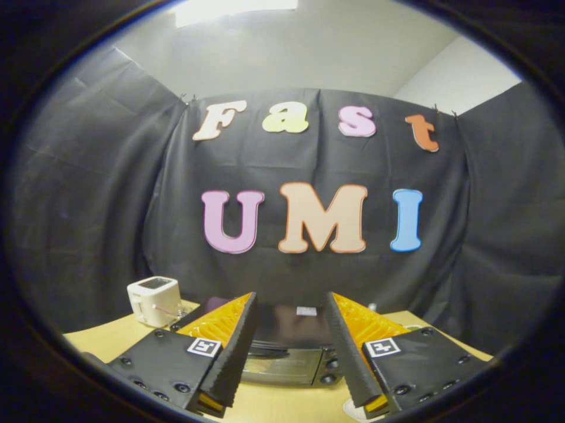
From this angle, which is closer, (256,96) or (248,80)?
(256,96)

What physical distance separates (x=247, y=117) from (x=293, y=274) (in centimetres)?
92.0

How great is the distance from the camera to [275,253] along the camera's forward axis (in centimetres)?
77.6

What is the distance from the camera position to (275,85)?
44.61 inches

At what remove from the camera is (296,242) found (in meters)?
0.77

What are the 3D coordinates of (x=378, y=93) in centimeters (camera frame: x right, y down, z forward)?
(84.4, -127.6, 127.9)

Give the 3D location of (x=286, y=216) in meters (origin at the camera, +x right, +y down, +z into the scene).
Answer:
(0.015, 0.023, 0.790)

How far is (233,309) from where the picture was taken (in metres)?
0.11

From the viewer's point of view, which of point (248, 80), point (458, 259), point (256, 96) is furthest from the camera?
point (248, 80)

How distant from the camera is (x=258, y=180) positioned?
82.1cm

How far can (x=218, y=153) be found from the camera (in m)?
0.87

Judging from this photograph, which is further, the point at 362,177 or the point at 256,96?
the point at 256,96

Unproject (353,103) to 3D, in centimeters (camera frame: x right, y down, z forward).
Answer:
(37.4, -70.0, 85.6)

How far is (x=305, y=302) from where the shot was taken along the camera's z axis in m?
0.74

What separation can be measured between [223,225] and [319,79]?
4.590 feet

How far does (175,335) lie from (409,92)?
2.07m

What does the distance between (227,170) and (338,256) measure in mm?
656

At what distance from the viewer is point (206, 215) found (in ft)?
2.69

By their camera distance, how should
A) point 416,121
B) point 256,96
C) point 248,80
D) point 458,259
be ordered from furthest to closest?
point 248,80
point 256,96
point 416,121
point 458,259

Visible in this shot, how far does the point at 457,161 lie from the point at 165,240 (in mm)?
1582

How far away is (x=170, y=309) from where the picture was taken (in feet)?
1.61

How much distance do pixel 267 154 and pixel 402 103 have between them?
0.91 meters

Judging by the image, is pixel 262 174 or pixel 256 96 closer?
pixel 262 174
